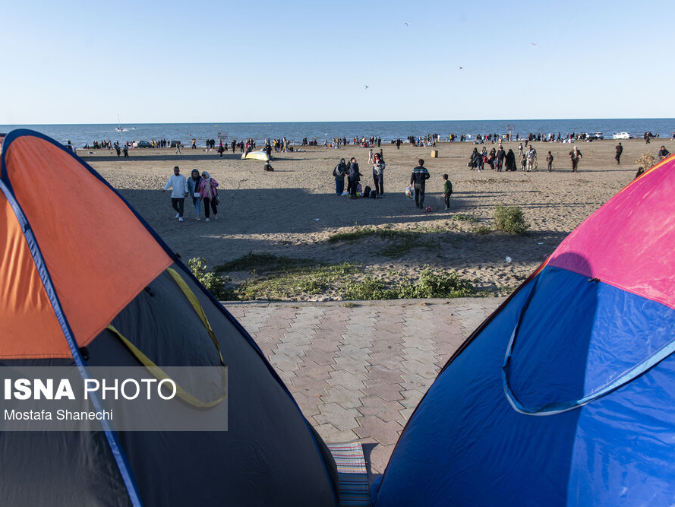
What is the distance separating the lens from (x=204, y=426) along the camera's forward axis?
103 inches

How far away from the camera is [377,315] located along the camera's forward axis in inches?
295

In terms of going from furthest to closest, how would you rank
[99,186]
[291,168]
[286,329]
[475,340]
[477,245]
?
[291,168] > [477,245] > [286,329] > [475,340] > [99,186]

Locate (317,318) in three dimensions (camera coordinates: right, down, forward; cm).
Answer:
(-29, 95, 743)

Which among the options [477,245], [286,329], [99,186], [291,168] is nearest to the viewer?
[99,186]

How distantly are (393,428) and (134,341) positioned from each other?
2.86 metres

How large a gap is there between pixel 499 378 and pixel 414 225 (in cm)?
1157

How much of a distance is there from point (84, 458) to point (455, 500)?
2083 millimetres

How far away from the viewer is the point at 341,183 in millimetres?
21500

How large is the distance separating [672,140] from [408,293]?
68253 millimetres

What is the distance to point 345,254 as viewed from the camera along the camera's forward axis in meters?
11.8

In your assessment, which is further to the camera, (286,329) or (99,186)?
(286,329)

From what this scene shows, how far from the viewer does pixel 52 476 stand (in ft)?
6.88

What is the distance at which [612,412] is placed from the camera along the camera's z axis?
2531 mm

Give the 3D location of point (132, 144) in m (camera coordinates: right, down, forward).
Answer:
(-26.85, -14.22, 66.15)

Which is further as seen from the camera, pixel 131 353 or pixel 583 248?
pixel 583 248

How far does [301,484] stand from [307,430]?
52cm

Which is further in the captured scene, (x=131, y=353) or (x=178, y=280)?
(x=178, y=280)

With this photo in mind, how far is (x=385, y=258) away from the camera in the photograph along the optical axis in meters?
11.1

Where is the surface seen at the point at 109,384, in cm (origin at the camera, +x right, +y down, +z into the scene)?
(-103, 59, 228)

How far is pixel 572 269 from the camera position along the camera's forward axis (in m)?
3.32

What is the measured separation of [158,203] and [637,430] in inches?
788

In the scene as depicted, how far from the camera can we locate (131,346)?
2514mm
